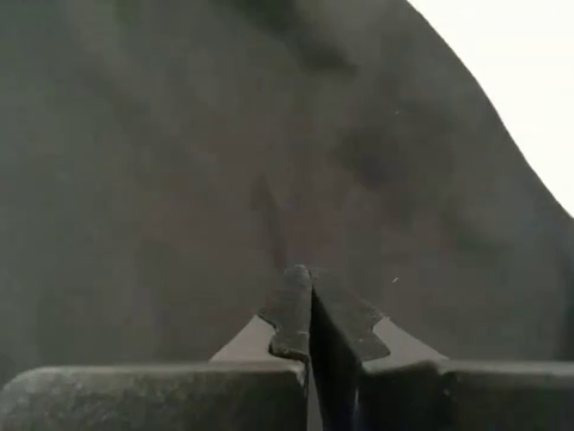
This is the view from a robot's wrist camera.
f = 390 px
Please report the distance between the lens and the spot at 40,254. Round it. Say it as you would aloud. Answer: sixteen centimetres
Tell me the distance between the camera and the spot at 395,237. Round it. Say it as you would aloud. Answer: sixteen centimetres
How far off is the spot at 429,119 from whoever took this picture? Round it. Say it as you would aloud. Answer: seventeen centimetres
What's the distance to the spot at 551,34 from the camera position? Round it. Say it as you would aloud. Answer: seventeen centimetres
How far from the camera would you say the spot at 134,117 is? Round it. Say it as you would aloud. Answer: sixteen centimetres
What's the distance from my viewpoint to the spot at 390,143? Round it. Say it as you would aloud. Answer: seventeen centimetres
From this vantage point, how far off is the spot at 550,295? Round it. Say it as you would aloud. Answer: seventeen centimetres
